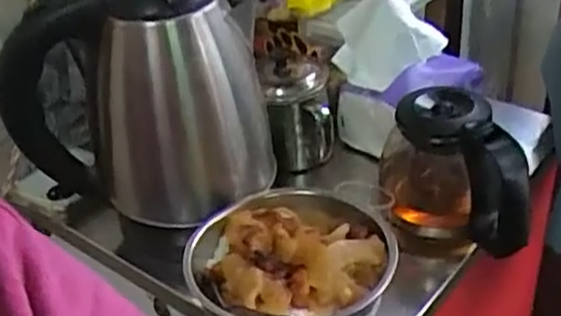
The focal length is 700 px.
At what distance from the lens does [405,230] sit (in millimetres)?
616

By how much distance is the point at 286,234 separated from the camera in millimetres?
563

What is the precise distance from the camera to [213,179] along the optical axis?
0.619 metres

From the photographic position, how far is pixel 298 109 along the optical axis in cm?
69.4

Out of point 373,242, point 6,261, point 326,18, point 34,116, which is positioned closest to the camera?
point 6,261

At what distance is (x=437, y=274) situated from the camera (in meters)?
0.626

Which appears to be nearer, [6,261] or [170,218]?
[6,261]

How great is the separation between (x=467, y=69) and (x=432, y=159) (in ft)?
0.591

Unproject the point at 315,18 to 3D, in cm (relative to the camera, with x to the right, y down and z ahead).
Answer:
(3.8, -15.1, 76.0)

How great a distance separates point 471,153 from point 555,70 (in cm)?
16.9

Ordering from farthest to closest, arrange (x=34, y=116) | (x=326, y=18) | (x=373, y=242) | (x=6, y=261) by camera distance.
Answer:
(x=326, y=18)
(x=34, y=116)
(x=373, y=242)
(x=6, y=261)

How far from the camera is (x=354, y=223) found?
1.849 feet

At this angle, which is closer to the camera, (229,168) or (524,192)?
(524,192)

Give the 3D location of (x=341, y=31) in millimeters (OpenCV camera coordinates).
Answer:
(64, -131, 731)

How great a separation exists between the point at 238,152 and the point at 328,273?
0.500 ft

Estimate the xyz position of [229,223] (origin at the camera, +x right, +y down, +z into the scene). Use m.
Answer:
(-0.043, 0.055, 0.588)

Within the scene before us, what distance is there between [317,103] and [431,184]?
5.43 inches

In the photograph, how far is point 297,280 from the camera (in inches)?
19.91

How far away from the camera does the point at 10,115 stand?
0.599 meters

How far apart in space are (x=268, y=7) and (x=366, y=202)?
11.19 inches

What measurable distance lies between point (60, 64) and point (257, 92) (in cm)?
23.1

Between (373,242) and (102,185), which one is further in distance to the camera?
(102,185)

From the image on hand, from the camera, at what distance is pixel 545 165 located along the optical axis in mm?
706
